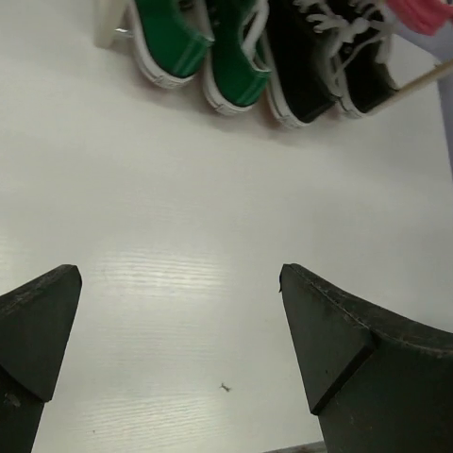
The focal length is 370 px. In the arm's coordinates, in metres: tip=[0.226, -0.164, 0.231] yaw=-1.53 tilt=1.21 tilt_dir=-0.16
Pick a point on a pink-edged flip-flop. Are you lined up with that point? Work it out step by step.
Pink-edged flip-flop: pixel (423, 16)
Going straight down, the gripper lands at: (73, 306)
Gap right in the picture: about 0.227 m
Gap up in the picture: about 0.236 m
Picture right, in the arm's axes = (cos(yaw), sin(yaw)) = (cos(-1.53), sin(-1.53)) = (0.041, -0.999)
Picture up, in the arm's axes = (-sin(yaw), cos(yaw)) = (0.999, 0.041)
Move = gap right * picture right + gap up * picture up = 0.227 * (0.041, -0.999) + 0.236 * (0.999, 0.041) = (0.245, -0.217) m
Goal = tip + move = (0.226, -0.164) + (0.245, -0.217) = (0.471, -0.381) m
Distance to move = sqrt(0.245^2 + (-0.217)^2) = 0.327 m
Lined up (within 0.02 m)? 0.327 >= 0.02, so no
